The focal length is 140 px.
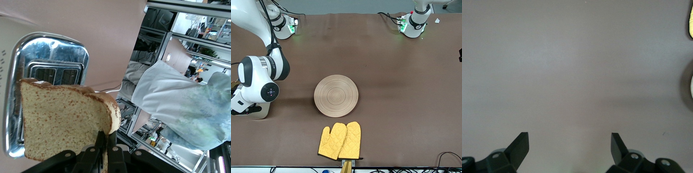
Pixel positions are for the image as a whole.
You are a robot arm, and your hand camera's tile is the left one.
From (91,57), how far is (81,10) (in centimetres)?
17.7

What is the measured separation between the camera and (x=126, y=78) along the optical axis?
138.8 cm

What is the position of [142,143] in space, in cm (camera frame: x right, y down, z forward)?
(31.1, 67.9, 166.8)

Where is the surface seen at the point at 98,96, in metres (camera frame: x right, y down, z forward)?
(-0.019, 0.010, 0.148)

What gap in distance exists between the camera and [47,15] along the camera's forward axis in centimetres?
36.7

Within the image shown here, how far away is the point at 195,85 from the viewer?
1.057 m

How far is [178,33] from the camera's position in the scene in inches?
49.27

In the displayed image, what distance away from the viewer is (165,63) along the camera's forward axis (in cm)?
141.6

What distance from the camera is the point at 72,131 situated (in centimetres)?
16.2

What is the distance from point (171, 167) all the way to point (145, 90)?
1.155m

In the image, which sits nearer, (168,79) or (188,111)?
(188,111)

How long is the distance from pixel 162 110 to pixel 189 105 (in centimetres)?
20.5

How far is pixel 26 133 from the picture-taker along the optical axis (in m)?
0.180

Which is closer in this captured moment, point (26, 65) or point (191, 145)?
point (26, 65)

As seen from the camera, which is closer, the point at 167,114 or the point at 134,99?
the point at 167,114

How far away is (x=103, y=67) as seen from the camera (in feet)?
2.150

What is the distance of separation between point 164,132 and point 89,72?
2.921ft
